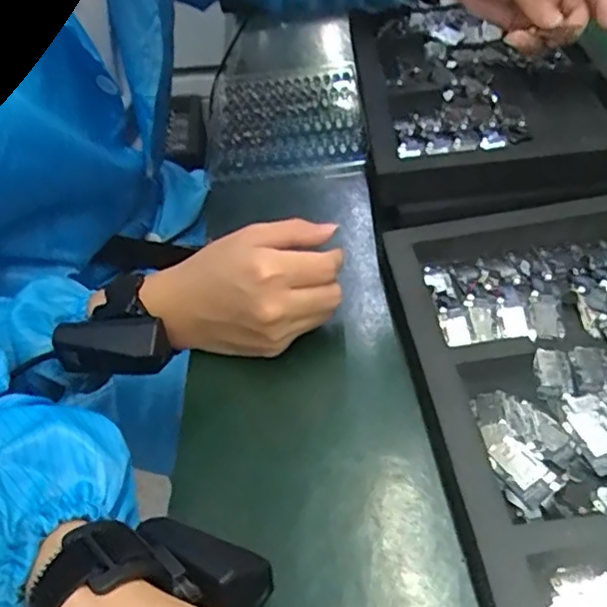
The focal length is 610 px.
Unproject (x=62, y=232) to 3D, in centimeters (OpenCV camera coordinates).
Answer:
(-21.4, -6.3, 53.9)

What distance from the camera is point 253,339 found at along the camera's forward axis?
1.330 ft

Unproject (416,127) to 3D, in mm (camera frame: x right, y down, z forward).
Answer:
(98, -153, 528)

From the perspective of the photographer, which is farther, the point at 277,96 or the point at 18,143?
the point at 277,96

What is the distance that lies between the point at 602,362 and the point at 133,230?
0.47 m

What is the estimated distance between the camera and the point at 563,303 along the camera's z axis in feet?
1.35

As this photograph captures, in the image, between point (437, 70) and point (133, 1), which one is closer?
point (133, 1)

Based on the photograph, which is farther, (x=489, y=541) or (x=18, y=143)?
(x=18, y=143)

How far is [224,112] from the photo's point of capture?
0.67m

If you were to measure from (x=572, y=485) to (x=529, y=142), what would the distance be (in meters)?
0.28

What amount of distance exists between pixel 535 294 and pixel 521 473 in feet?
0.47

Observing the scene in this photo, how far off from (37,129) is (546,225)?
0.39 meters

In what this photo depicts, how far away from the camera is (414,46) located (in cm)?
62.6

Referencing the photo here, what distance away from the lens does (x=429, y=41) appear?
0.64m

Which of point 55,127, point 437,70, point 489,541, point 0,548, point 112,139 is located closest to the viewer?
point 0,548

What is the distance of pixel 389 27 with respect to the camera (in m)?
0.64

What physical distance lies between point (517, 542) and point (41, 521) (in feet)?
0.71

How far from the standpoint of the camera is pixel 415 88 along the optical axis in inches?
23.07

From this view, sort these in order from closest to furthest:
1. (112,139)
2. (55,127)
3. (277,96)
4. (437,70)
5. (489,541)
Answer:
(489,541)
(55,127)
(112,139)
(437,70)
(277,96)

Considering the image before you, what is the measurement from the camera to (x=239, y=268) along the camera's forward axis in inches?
15.03

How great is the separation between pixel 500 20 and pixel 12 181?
0.41 m

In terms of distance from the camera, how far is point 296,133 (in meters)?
0.64

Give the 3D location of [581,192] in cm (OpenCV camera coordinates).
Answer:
(20.6, -8.3, 45.2)
